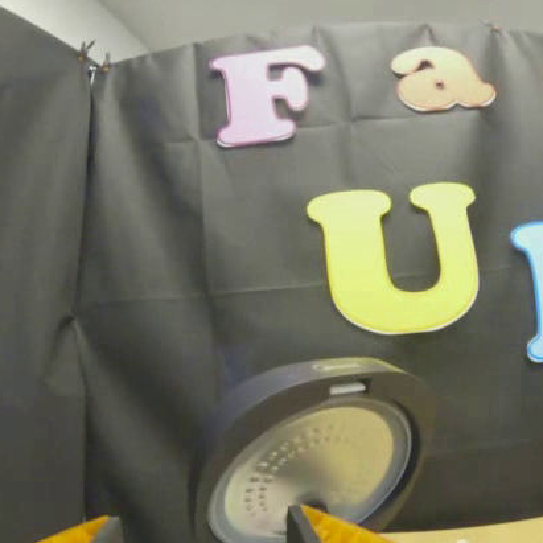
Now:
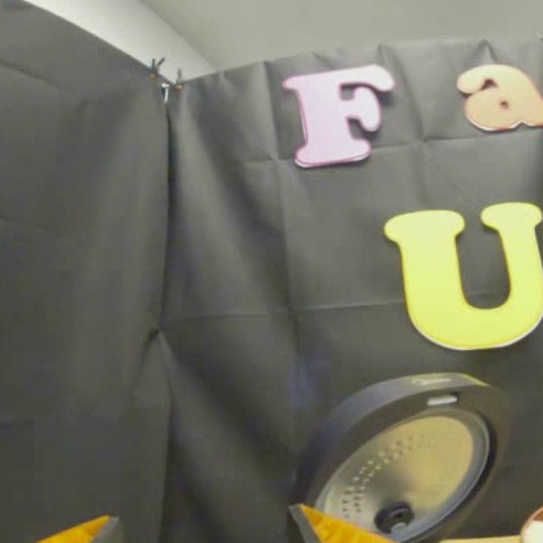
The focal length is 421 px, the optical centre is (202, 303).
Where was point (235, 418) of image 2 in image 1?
[153, 407]
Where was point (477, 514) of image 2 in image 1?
[408, 508]
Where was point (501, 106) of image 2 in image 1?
[436, 87]
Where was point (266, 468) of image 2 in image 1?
[184, 460]
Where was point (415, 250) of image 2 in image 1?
[338, 231]
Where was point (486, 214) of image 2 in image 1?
[415, 194]
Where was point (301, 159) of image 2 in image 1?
[223, 139]
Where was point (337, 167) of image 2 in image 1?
[260, 146]
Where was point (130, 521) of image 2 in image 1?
[52, 515]
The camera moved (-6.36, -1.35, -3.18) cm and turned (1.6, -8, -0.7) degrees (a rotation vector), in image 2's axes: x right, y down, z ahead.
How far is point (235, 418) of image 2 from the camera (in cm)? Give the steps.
Match in image 1: (153, 407)
Lens distortion: too large to triangulate
Estimated depth ≈ 96.6 cm
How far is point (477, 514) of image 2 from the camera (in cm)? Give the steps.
Match in image 1: (408, 508)
Lens distortion: too large to triangulate
Estimated depth ≈ 67.9 cm
